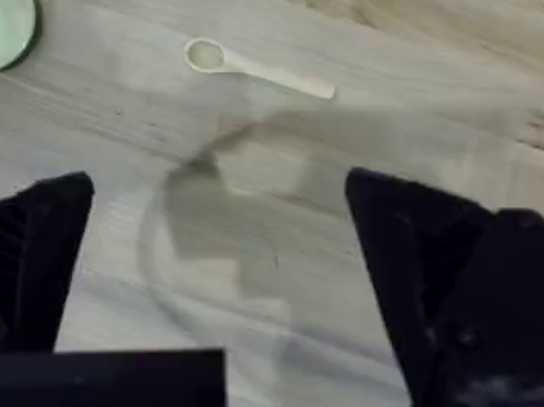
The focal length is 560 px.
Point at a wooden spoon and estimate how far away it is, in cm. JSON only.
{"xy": [257, 66], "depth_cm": 40.4}
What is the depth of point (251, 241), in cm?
40.7
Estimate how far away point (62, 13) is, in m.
0.410
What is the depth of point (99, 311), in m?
0.413
